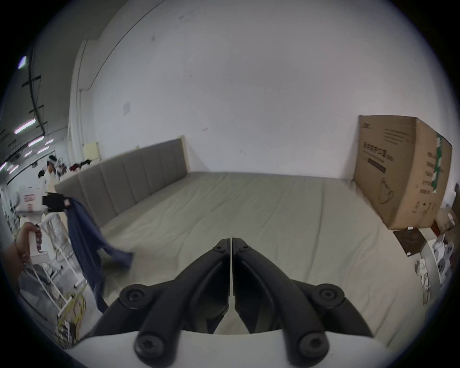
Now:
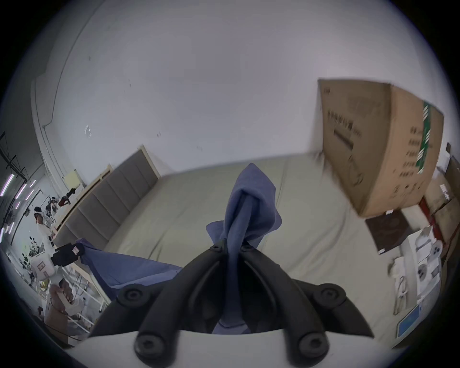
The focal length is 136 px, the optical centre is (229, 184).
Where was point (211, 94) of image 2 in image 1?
[268, 106]
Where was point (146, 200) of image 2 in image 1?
[173, 187]
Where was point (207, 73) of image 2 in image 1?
[269, 86]
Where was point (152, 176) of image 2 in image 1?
[184, 168]
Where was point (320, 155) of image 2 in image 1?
[352, 182]
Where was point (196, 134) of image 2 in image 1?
[244, 138]
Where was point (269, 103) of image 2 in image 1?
[317, 126]
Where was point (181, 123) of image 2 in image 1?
[232, 125]
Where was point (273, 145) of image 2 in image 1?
[313, 165]
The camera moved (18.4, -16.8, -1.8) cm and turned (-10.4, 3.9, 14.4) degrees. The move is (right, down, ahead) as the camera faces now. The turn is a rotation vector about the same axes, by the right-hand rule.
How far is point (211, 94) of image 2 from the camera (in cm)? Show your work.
Match in image 1: (268, 106)
Lens distortion: too large to triangulate
Estimated depth ~ 77.2 cm
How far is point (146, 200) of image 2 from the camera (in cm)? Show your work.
Match in image 1: (173, 187)
Lens distortion: too large to triangulate
Estimated depth ~ 99.7 cm
